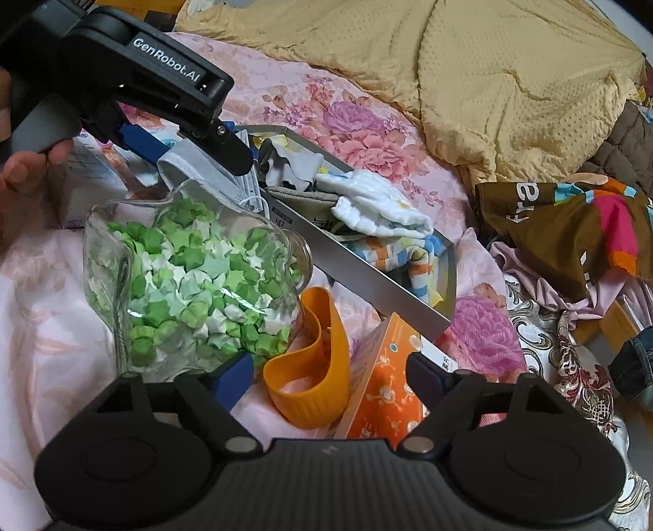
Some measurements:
Input: Give me the range from the camera to the white quilted cloth at (380, 205).
Output: 27.4 centimeters
Input: At what distance from the camera does the grey face mask at (205, 170) appear?
Output: 21.1 centimeters
Input: Find the distance between the striped towel at (409, 254) and the camera.
Output: 25.6 centimeters
Input: What's the range from the camera to the orange carton at (384, 389)?
Output: 17.3 centimeters
Input: What is the Euclidean distance between the shallow grey box at (368, 270) and the brown patterned garment at (572, 229)?
Output: 41.5 centimeters
Input: Find the distance between the shallow grey box at (368, 270) and the camera.
Output: 25.6 centimeters
